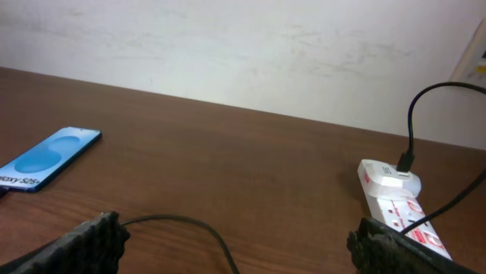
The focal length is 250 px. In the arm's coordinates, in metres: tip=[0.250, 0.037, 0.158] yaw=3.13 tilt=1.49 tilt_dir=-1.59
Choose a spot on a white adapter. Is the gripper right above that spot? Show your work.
White adapter: pixel (390, 186)
Where the gripper would land: below the image
Gap right in the image ≈ 0.212 m
Gap up in the image ≈ 0.190 m
Image right, in the arm's axes = (cos(yaw), sin(yaw)) = (cos(3.13), sin(3.13)) = (-1.000, 0.012)
Image up, in the arm's axes = (-sin(yaw), cos(yaw)) = (-0.012, -1.000)
Move = gap right × image right + gap up × image up = 0.212 × (-1.000, 0.012) + 0.190 × (-0.012, -1.000) = (-0.214, -0.187) m
New position = tip + move = (0.250, 0.037) + (-0.214, -0.187) = (0.036, -0.150) m
Distance to move = √((-0.214)² + (-0.187)²) = 0.284 m
Lined up (within 0.02 m)? 0.284 ≥ 0.02, so no
